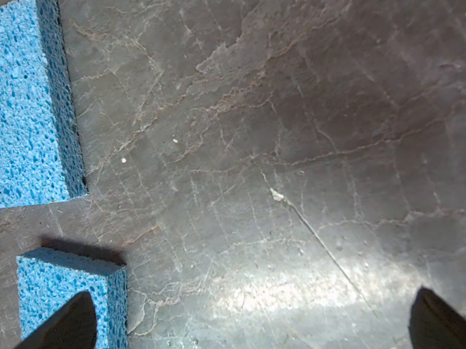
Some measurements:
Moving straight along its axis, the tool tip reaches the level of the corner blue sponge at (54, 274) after 3.1 inches.
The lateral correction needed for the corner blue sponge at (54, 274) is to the left.
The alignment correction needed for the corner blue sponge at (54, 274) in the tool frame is 4.6 inches left and 3.0 inches down.
